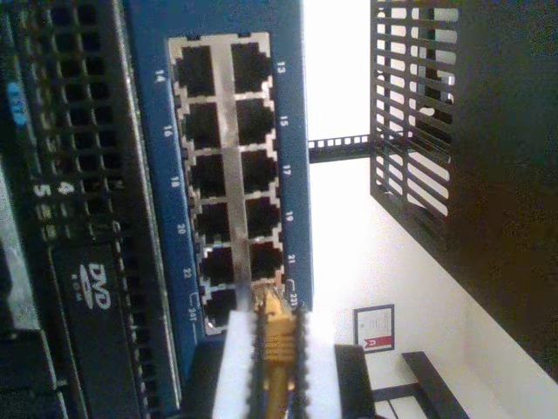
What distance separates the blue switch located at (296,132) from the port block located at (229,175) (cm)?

2.2 cm

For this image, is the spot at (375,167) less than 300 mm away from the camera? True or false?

false

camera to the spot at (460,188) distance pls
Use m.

0.381 m

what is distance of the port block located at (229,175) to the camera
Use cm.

14.6 cm

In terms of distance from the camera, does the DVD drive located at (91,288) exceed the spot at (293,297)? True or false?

false

